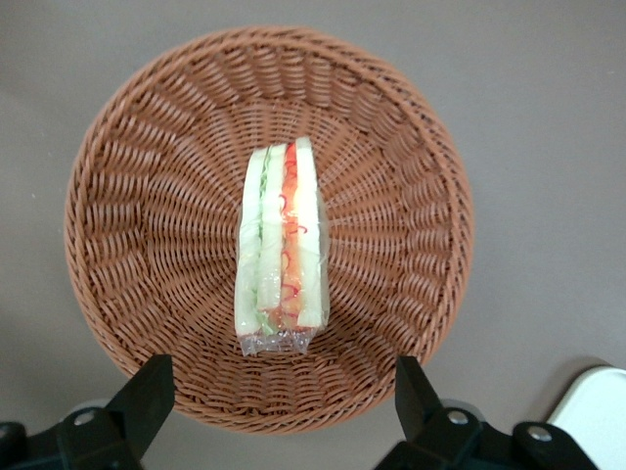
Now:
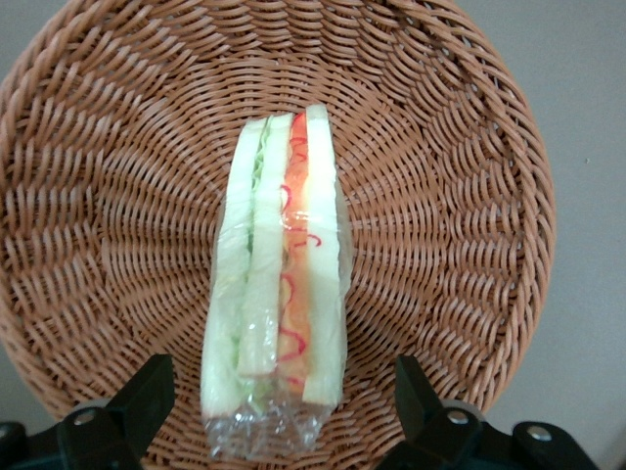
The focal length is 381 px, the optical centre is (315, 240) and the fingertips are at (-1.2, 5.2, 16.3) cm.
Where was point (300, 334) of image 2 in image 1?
[295, 285]
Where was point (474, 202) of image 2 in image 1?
[420, 202]
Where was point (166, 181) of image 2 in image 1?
[195, 196]
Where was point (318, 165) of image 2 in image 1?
[304, 180]
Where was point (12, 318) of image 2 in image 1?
[92, 297]
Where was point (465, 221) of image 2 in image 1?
[415, 216]
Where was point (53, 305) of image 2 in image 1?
[116, 289]
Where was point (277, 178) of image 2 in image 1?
[276, 190]
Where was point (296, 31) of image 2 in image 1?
[287, 86]
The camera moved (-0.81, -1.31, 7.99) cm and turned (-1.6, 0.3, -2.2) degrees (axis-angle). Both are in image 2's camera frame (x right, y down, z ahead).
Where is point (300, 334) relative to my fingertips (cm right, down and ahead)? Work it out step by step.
In image 1: (295, 285)
Lens distortion: small
Without the rotation = (295, 285) rotated by (1.6, -0.3, 2.2) degrees = (292, 273)
Disparity in y = 273 - 334 = -61 px
Pixels from centre = 273 - 240 = 33 px
Depth = (focal length · move down - pixels from centre · move ahead) / disparity = (381 · (-1.31) - 33 · 7.99) / (-61) = (-499.11 - 263.67) / (-61) = -762.78 / (-61) = 12.5 cm
Right of the camera = (x - centre x) · depth / focal length = (300 - 315) · 12.5 / 381 = -0.5 cm
Down from the camera = (y - centre y) · depth / focal length = (334 - 240) · 12.5 / 381 = 3.1 cm
Offset = (right, down, depth) - fingertips = (-0.5, 3.1, 12.5) - (-1.2, 5.2, 16.3) = (0.7, -2.1, -3.8) cm
Between the fingers? no
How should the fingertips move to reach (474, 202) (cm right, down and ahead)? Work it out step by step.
In image 1: (420, 202)
Lens distortion: small
Without the rotation = (420, 202) rotated by (1.6, -0.3, 2.2) degrees = (420, 195)
Disparity in x = 420 - 474 = -54 px
Pixels from centre = 420 - 315 = 105 px
Depth = (focal length · move right - pixels from centre · move ahead) / disparity = (381 · (-0.81) - 105 · 7.99) / (-54) = (-308.61 - 838.95) / (-54) = -1147.56 / (-54) = 21.3 cm
Right of the camera = (x - centre x) · depth / focal length = (474 - 315) · 21.3 / 381 = 8.9 cm
Down from the camera = (y - centre y) · depth / focal length = (202 - 240) · 21.3 / 381 = -2.1 cm
Offset = (right, down, depth) - fingertips = (8.9, -2.1, 21.3) - (-1.2, 5.2, 16.3) = (10.1, -7.3, 5.0) cm
Between the fingers? no
